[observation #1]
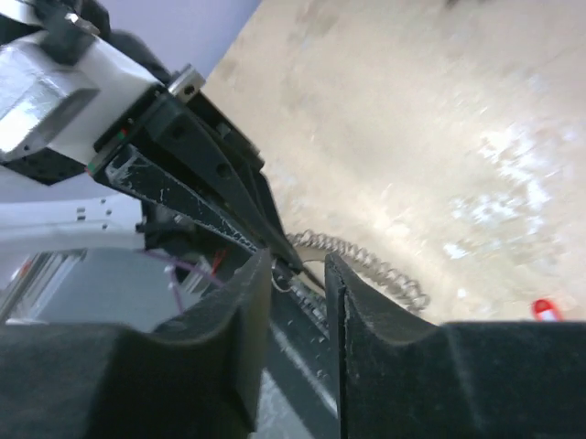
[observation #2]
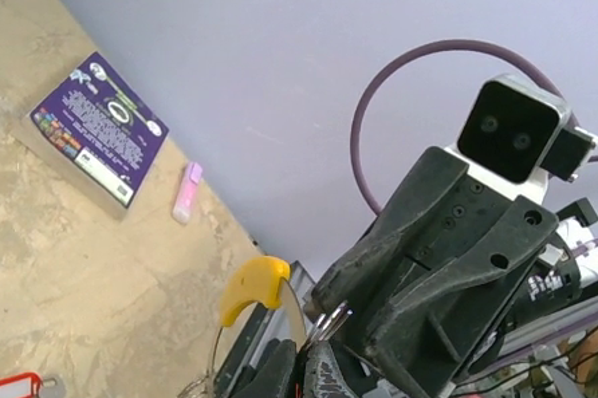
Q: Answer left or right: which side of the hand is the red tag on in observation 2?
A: left
